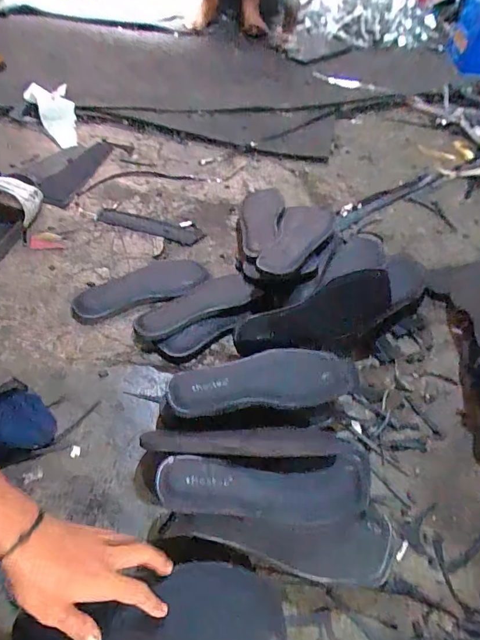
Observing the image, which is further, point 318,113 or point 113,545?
point 318,113

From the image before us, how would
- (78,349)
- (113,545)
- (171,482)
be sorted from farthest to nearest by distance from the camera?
(78,349)
(171,482)
(113,545)

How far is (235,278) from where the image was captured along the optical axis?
75.7 centimetres

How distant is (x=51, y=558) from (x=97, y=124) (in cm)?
104.6

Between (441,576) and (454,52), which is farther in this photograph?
(454,52)

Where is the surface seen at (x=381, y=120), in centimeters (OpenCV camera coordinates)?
(38.2, -54.2, 116.6)

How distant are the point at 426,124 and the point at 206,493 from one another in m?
1.17

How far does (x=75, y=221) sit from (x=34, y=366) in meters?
0.36

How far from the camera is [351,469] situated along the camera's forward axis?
479mm

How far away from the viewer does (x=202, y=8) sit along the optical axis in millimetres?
1836

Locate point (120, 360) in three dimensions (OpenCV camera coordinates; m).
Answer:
(-0.189, 0.065, 0.615)

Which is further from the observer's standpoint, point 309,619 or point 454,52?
point 454,52

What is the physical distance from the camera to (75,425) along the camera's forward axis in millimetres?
538

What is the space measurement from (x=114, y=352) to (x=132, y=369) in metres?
0.04

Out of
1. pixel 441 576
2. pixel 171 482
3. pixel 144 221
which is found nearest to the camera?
pixel 171 482

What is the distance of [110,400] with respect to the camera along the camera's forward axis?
0.57 m

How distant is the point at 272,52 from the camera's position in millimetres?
1513

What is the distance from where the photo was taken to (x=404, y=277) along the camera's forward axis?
0.79 metres

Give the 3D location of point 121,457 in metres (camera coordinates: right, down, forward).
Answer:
(-0.160, 0.185, 0.519)

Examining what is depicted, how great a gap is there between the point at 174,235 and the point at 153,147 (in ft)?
1.18

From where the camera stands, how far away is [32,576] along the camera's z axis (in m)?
0.31

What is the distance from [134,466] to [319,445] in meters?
0.24

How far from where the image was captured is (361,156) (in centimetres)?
106.6
